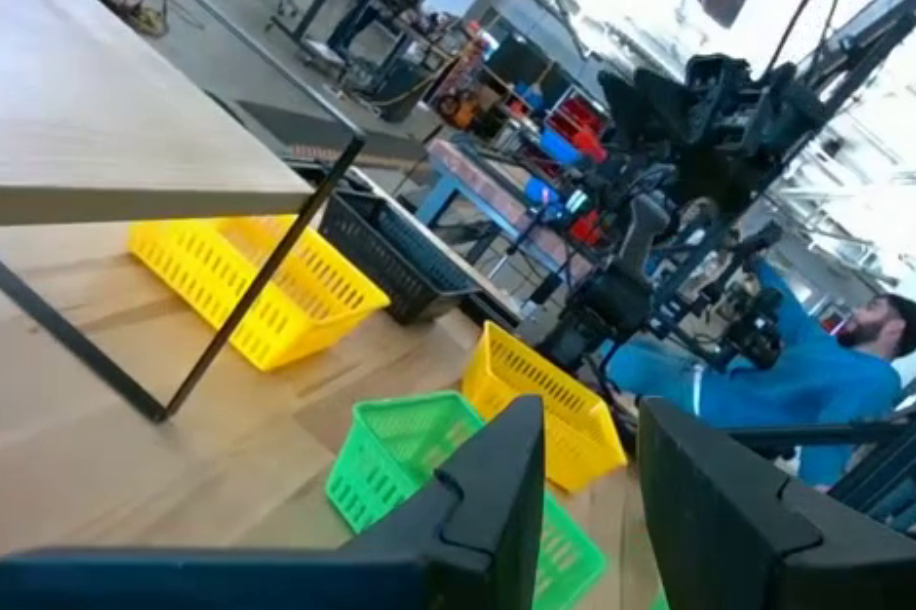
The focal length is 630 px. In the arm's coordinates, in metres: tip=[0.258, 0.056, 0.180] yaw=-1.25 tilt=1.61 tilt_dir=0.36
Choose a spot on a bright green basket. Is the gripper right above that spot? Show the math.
Bright green basket: pixel (408, 431)
Spot straight below the gripper: below the image
Offset right in the image ≈ 0.009 m
Offset up in the image ≈ 0.268 m
Image right, in the arm's axes = (cos(yaw), sin(yaw)) = (cos(-1.25), sin(-1.25)) = (0.315, -0.949)
Image up, in the arm's axes = (-sin(yaw), cos(yaw)) = (0.949, 0.315)
Move = offset right × image right + offset up × image up = 0.009 × (0.315, -0.949) + 0.268 × (0.949, 0.315) = (0.257, 0.076) m
Target = tip + move = (0.258, 0.056) + (0.257, 0.076) = (0.515, 0.132) m
Distance to move = √(0.257² + 0.076²) = 0.268 m
Lined up (within 0.02 m)? 0.268 ≥ 0.02, so no
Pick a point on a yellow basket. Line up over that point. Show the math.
Yellow basket: pixel (203, 254)
Spot straight below the gripper: below the image
Offset right in the image ≈ -0.159 m
Offset up in the image ≈ 0.288 m
Image right, in the arm's axes = (cos(yaw), sin(yaw)) = (cos(-1.25), sin(-1.25)) = (0.315, -0.949)
Image up, in the arm's axes = (-sin(yaw), cos(yaw)) = (0.949, 0.315)
Move = offset right × image right + offset up × image up = -0.159 × (0.315, -0.949) + 0.288 × (0.949, 0.315) = (0.223, 0.242) m
Target = tip + move = (0.258, 0.056) + (0.223, 0.242) = (0.481, 0.298) m
Distance to move = √(0.223² + 0.242²) = 0.329 m
Lined up before the move (within 0.02 m)? 0.329 ≥ 0.02, so no
